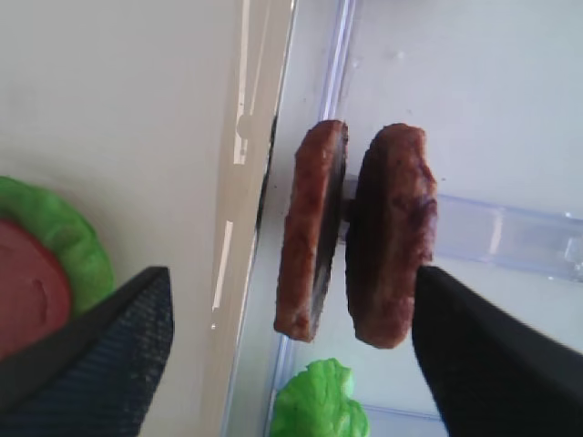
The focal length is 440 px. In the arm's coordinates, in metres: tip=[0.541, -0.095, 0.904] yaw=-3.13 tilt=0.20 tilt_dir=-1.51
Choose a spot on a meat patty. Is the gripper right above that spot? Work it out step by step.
Meat patty: pixel (393, 216)
Spot straight below the gripper: (292, 264)
Error right in the image ~ 0.033 m
Error up in the image ~ 0.017 m
Image right, in the arm's axes = (cos(yaw), sin(yaw)) = (cos(-3.13), sin(-3.13)) = (-1.000, -0.012)
Image up, in the arm's axes = (-sin(yaw), cos(yaw)) = (0.012, -1.000)
Move = error right * image right + error up * image up = 0.033 * (-1.000, -0.012) + 0.017 * (0.012, -1.000) = (-0.033, -0.017) m
Goal = tip + move = (0.541, -0.095) + (-0.033, -0.017) = (0.508, -0.112) m
Length of the move = sqrt((-0.033)**2 + (-0.017)**2) = 0.037 m
Lined up (within 0.02 m)? 0.037 >= 0.02, so no
